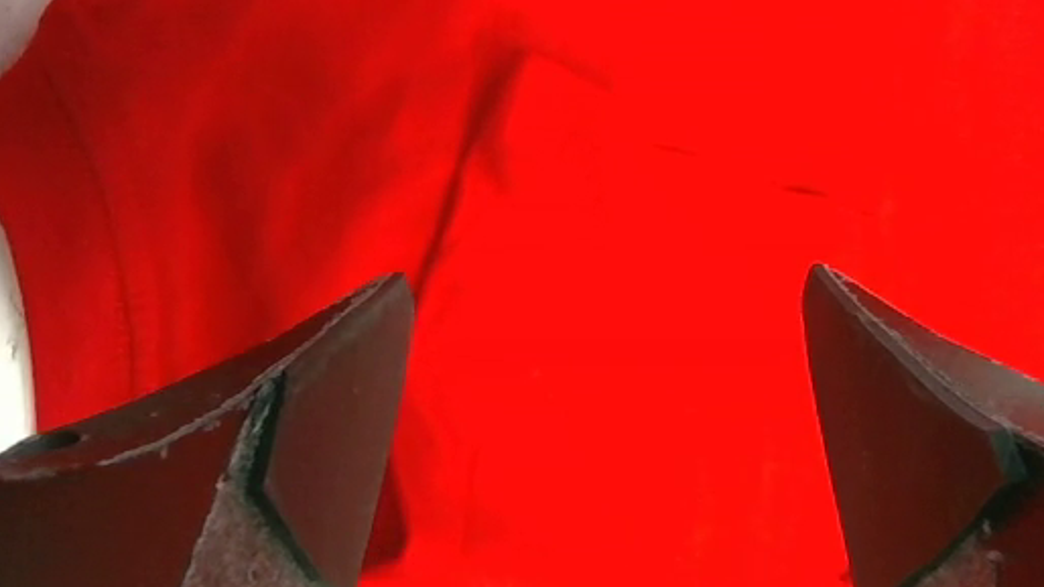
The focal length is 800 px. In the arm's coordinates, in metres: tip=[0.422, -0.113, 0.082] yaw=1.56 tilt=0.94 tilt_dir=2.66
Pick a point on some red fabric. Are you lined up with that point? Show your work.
Red fabric: at (541, 49)
Where the gripper would land if lowered straight down: (475, 252)
Error right in the picture ~ 0.017 m
Error up in the picture ~ 0.052 m
Picture right, in the arm's axes = (cos(yaw), sin(yaw)) = (cos(1.56), sin(1.56)) = (0.011, 1.000)
Picture up, in the arm's axes = (-sin(yaw), cos(yaw)) = (-1.000, 0.011)
Move = error right * picture right + error up * picture up = 0.017 * (0.011, 1.000) + 0.052 * (-1.000, 0.011) = (-0.052, 0.018) m
Goal = tip + move = (0.422, -0.113) + (-0.052, 0.018) = (0.370, -0.095) m
Length of the move = sqrt((-0.052)**2 + 0.018**2) = 0.055 m
Lined up (within 0.02 m)? 0.055 >= 0.02, so no
